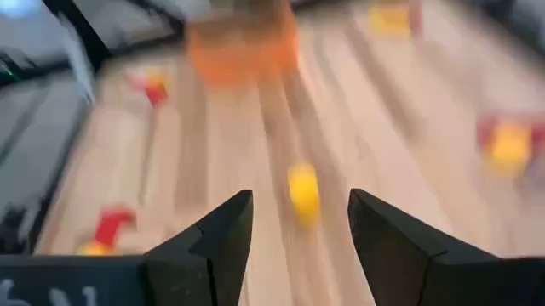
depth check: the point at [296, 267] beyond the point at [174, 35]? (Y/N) N
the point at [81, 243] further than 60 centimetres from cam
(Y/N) N
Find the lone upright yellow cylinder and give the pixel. [304, 195]
